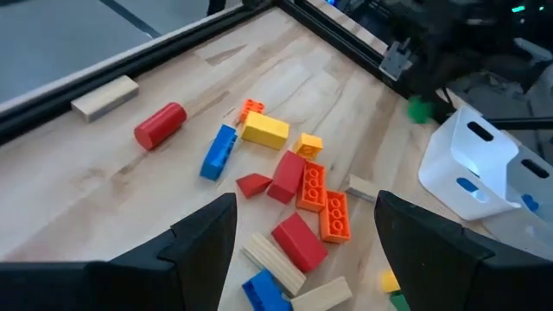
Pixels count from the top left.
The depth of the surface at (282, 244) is 32 cm.
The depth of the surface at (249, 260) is 31 cm.
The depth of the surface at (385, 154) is 51 cm.
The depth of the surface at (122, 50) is 156 cm.
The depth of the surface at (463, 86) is 262 cm.
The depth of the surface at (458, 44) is 34 cm.
